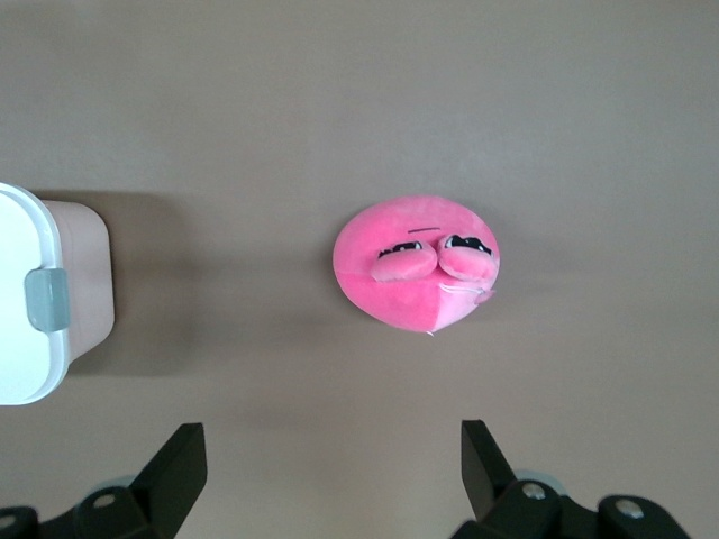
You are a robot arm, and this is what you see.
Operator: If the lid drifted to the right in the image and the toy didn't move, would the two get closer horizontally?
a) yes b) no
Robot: a
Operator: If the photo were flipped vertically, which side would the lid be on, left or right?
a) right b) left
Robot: b
